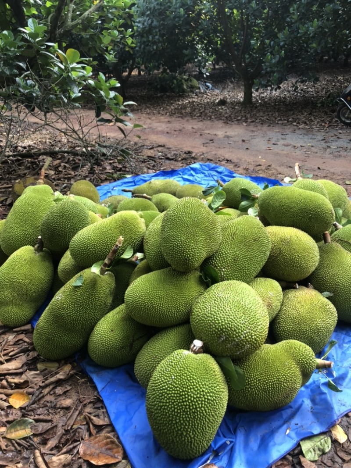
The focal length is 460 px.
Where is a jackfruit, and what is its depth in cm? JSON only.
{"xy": [186, 403], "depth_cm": 136.3}
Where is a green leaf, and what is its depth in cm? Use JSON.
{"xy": [231, 372], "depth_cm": 146.0}
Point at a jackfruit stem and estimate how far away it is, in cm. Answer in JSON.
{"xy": [111, 256], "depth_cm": 181.8}
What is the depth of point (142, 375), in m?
1.651
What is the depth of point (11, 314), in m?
2.100
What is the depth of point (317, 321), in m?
1.763
